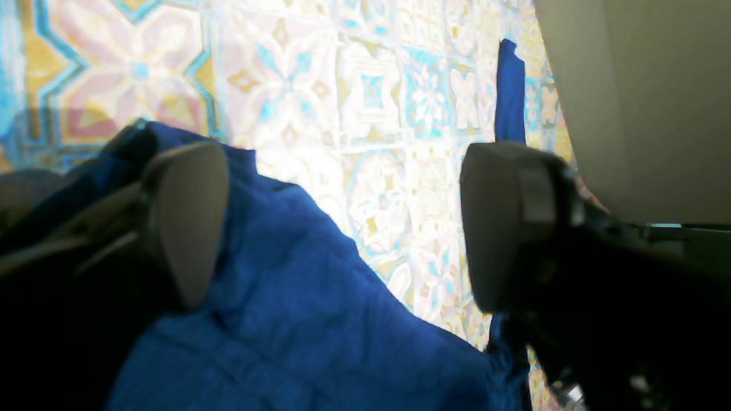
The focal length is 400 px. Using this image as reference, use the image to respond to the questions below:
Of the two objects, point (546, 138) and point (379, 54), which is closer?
point (379, 54)

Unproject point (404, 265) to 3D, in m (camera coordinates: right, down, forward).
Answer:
(0.033, 0.051, 0.347)

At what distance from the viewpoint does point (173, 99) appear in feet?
0.62

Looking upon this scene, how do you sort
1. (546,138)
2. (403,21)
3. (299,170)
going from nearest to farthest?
1. (299,170)
2. (403,21)
3. (546,138)

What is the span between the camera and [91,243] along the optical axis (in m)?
0.07

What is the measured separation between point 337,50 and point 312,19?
0.093 feet

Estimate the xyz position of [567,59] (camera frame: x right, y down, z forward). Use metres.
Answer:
(0.354, -0.257, 0.702)

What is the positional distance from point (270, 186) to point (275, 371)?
0.349ft

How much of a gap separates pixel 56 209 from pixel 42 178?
1.5cm

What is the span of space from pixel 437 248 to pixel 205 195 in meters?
0.32

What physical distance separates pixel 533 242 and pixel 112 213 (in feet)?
0.27

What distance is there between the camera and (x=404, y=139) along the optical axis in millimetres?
350

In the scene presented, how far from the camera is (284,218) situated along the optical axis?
0.23 m

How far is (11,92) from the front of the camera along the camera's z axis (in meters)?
0.14

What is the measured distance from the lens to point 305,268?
24.3 centimetres

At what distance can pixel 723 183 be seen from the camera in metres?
0.78

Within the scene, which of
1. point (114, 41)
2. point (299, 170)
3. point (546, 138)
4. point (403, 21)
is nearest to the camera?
point (114, 41)

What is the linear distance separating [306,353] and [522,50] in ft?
1.84

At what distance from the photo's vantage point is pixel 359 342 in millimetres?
280

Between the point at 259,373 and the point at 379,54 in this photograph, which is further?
the point at 379,54

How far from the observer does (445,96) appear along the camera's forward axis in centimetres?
41.3

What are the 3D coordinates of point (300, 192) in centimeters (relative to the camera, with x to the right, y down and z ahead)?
(-3.9, -0.8, 24.1)

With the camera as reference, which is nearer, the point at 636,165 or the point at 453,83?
the point at 453,83
